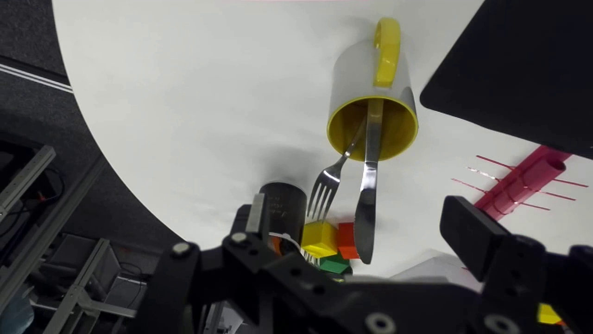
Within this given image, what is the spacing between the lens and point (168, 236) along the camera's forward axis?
2.54 metres

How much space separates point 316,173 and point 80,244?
2936mm

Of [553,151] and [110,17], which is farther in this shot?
[553,151]

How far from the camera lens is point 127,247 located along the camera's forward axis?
2.82 metres

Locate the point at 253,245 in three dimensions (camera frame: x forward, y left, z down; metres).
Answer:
(0.111, 0.013, 0.028)

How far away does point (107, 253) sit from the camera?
2.78 metres

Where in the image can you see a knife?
[369, 185]

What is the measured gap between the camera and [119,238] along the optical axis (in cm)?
269.4

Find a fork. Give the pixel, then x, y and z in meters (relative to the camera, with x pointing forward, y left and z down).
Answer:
(329, 180), at (0.322, -0.038, 0.014)

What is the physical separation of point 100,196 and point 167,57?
223.3cm

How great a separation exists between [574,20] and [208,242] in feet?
2.35

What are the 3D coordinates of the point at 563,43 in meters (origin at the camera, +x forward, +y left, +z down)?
(0.298, -0.254, -0.115)

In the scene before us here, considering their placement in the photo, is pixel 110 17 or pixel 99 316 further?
pixel 99 316

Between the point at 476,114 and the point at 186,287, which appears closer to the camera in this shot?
the point at 186,287

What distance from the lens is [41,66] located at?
1410 mm

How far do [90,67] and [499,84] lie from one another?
0.48 meters

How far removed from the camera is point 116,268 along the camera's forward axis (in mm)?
3013

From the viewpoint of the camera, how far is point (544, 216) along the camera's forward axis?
49.8 centimetres

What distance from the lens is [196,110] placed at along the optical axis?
1.419 feet
